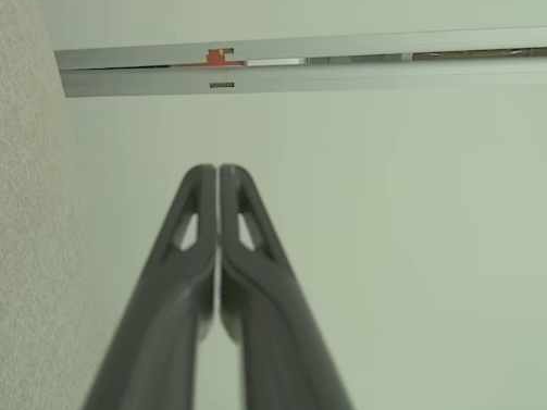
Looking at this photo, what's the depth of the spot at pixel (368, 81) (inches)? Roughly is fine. Somewhere near 30 inches.
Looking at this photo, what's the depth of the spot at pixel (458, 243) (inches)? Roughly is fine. Somewhere near 38 inches.
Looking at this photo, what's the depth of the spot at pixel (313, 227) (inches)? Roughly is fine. Somewhere near 36 inches.
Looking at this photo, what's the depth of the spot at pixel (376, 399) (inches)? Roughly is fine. Somewhere near 48 inches.
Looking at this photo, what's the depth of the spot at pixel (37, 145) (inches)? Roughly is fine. Somewhere near 14 inches.
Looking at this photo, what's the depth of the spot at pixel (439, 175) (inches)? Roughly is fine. Somewhere near 34 inches.
